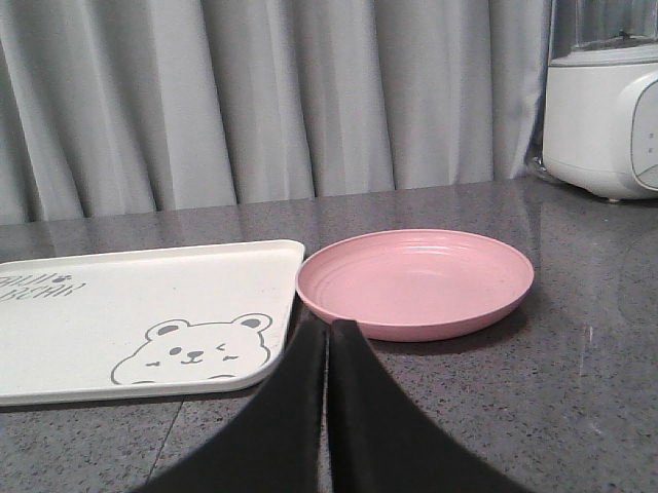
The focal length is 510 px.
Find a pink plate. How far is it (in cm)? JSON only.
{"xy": [416, 282], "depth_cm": 45.8}
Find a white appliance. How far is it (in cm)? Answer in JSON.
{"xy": [607, 114], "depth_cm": 59.3}
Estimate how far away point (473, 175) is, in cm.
81.1
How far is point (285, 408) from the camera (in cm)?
7.9
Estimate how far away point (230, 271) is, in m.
0.532
